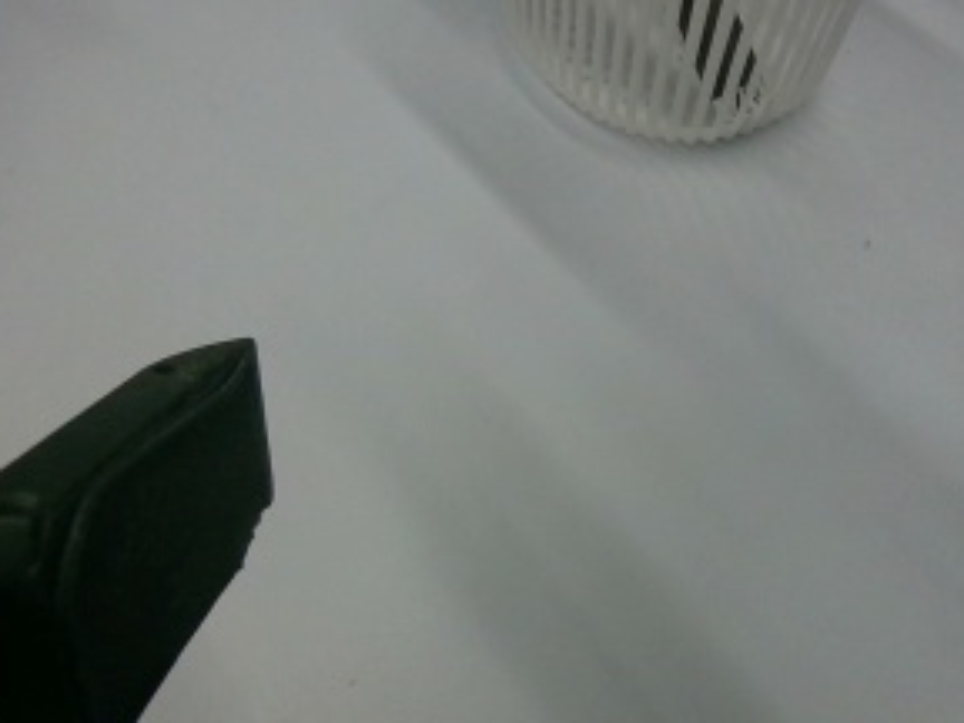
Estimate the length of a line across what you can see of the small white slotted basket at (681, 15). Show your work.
Actual span: about 10.6 cm
Edges: (517, 31), (845, 31)
Apparent span = 845 - 517 = 328 px
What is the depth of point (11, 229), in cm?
23.7
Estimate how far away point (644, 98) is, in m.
0.233
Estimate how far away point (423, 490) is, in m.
0.197
